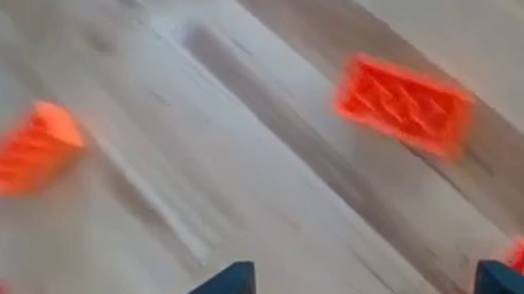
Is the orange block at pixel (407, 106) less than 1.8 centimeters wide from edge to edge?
no
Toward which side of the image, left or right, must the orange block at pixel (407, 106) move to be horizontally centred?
left
